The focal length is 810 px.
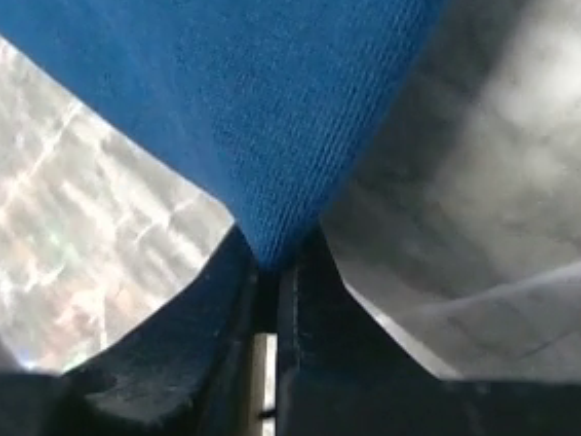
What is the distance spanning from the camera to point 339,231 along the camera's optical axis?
145 mm

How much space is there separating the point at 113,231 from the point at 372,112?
130 millimetres

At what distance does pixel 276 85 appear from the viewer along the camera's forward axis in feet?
0.373

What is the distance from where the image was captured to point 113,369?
0.267 ft

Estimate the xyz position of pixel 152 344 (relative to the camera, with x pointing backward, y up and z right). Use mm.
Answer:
(-89, -13, -15)

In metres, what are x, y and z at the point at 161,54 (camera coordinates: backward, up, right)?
(-0.129, 0.027, -0.021)

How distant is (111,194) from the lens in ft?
0.693

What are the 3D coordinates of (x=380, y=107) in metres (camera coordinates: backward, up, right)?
(-0.107, 0.015, 0.012)

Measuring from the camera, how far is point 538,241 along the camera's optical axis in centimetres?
11.2

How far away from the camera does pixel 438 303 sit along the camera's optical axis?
135mm

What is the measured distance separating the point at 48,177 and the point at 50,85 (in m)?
0.040

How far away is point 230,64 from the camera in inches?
4.65

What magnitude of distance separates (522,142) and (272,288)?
3.9 centimetres

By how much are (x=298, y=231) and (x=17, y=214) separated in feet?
0.610

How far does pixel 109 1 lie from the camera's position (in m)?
0.137

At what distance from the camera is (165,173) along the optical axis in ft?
0.604
